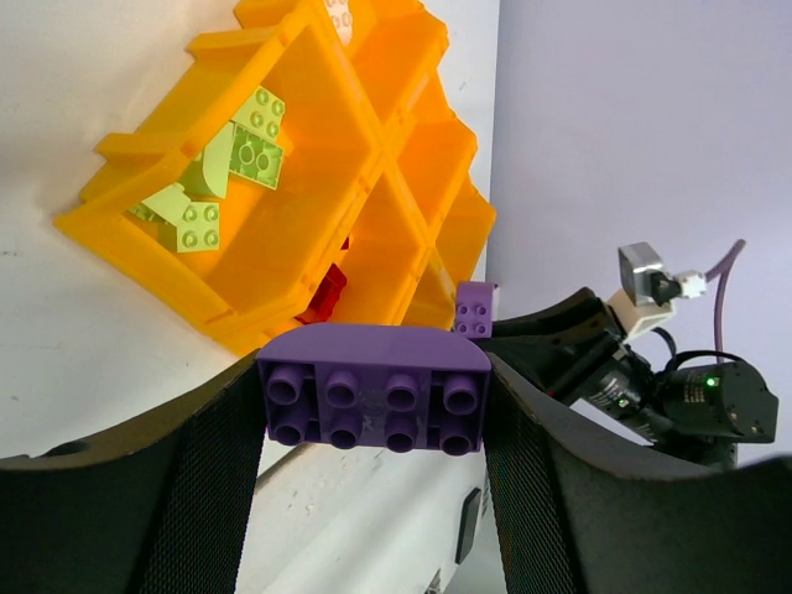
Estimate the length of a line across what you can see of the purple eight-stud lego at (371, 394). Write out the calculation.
Real size ≈ 3.4 cm
Edges: (369, 445), (376, 326)
Size in the image = √((376 - 369)² + (445 - 326)²) = 119 px
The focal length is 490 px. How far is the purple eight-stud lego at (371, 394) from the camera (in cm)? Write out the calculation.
Depth = focal length × real size / size in the image = 490 × 3.4 / 119 = 14.0 cm
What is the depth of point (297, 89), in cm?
33.2
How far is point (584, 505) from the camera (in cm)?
6.4
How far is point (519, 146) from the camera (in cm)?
77.6
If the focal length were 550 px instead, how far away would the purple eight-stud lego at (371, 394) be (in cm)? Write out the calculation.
Depth = focal length × real size / size in the image = 550 × 3.4 / 119 = 15.7 cm
